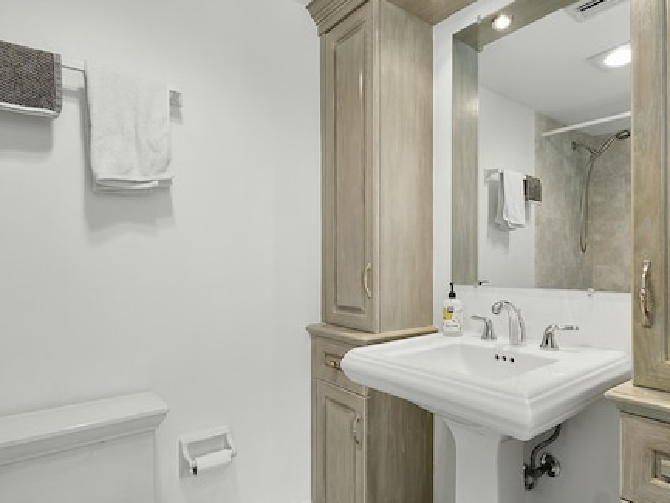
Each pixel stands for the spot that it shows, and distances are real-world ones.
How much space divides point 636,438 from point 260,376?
1.46 metres

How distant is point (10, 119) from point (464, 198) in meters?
1.59

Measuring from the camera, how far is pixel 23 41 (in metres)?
1.54

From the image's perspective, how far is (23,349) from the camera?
1.50m

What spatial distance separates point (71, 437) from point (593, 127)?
191cm

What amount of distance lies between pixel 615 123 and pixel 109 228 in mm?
1764

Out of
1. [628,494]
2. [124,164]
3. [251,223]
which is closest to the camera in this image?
[628,494]

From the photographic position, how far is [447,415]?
3.67 feet

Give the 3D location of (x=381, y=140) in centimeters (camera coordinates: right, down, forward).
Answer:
(20, -45, 176)

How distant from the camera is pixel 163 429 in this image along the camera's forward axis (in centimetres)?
168

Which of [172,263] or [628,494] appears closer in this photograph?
[628,494]

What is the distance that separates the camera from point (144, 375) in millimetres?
1674

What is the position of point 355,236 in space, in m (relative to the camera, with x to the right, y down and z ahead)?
(0.10, -0.06, 1.85)

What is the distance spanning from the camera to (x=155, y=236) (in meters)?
1.71

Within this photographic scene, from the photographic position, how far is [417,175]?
6.11ft

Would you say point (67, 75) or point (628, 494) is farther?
point (67, 75)

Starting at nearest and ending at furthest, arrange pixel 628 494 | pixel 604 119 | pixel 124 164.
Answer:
pixel 628 494
pixel 604 119
pixel 124 164

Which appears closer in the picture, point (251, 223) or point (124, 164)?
point (124, 164)

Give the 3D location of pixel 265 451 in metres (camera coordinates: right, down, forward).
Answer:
(-0.29, 0.87, 1.89)

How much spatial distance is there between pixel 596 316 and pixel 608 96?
73 centimetres

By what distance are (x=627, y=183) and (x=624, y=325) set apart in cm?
46

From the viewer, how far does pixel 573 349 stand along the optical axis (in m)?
1.32

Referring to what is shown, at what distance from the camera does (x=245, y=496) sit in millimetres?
1834
